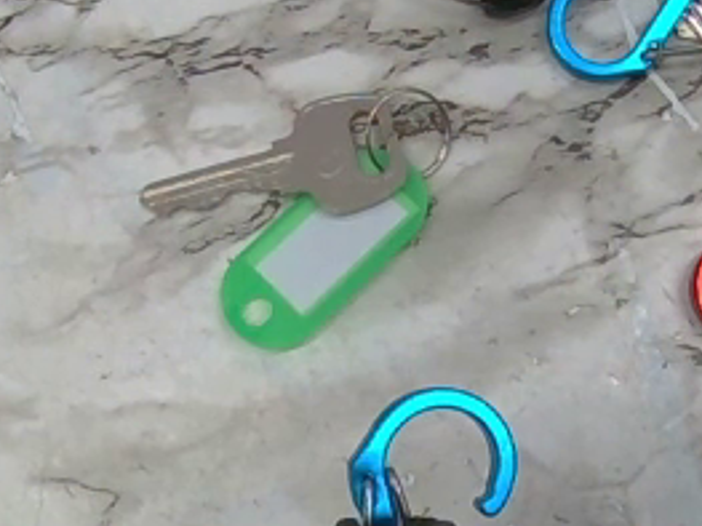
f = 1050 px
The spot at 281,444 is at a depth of 20.8cm.
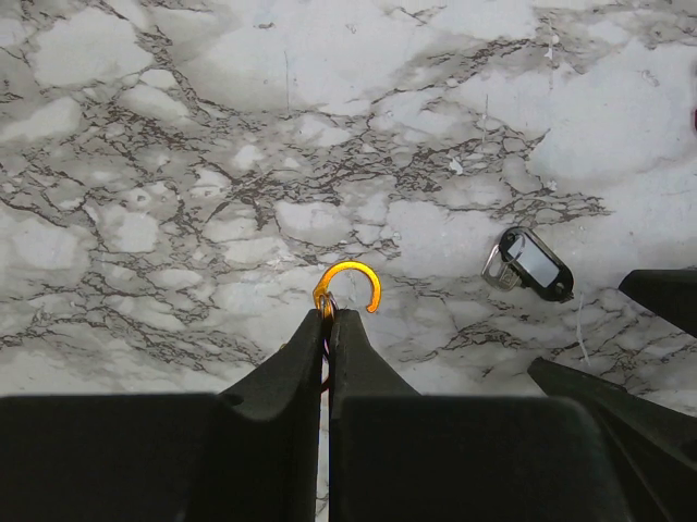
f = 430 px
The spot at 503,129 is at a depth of 23.5cm.
